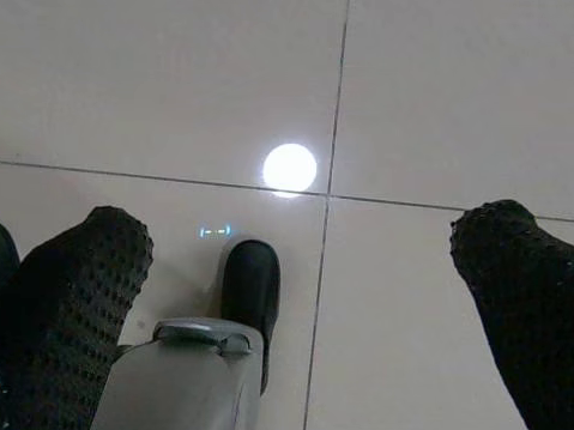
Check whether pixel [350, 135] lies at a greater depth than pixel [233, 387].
yes
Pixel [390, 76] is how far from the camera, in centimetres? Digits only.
59.7
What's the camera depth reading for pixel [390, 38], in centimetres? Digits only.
59.5
